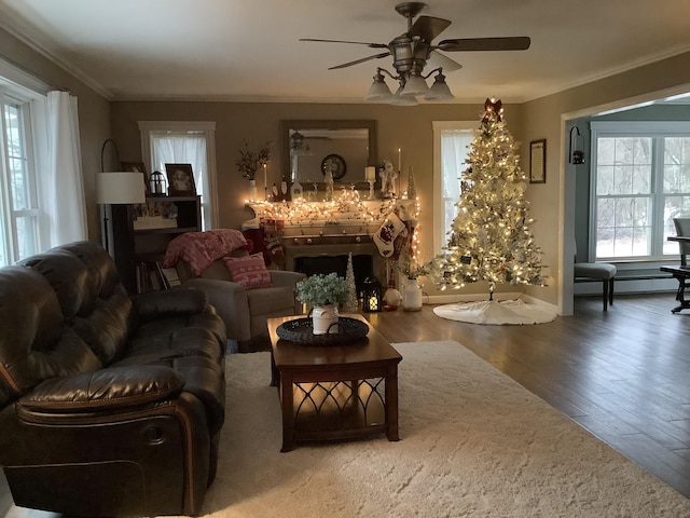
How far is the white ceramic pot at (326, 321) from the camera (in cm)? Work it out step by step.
Endpoints: (324, 305), (324, 334)
True size ≈ 16.9 cm
Apparent size = 334 - 305 = 29 px
Focal length ≈ 580 px
Distance from the camera = focal length × true size / apparent size = 580 × 16.9 / 29 = 338.0 cm
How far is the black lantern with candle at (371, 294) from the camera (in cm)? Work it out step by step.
Endpoints: (372, 276), (372, 312)
True size ≈ 40.9 cm
Apparent size = 312 - 276 = 36 px
Distance from the camera = focal length × true size / apparent size = 580 × 40.9 / 36 = 658.9 cm
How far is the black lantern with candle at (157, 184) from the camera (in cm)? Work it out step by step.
Endpoints: (157, 170), (157, 195)
True size ≈ 26.3 cm
Apparent size = 195 - 170 = 25 px
Distance from the camera = focal length × true size / apparent size = 580 × 26.3 / 25 = 610.2 cm
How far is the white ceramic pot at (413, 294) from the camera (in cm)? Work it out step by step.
Endpoints: (412, 279), (412, 311)
True size ≈ 35.9 cm
Apparent size = 311 - 279 = 32 px
Distance from the camera = focal length × true size / apparent size = 580 × 35.9 / 32 = 650.7 cm
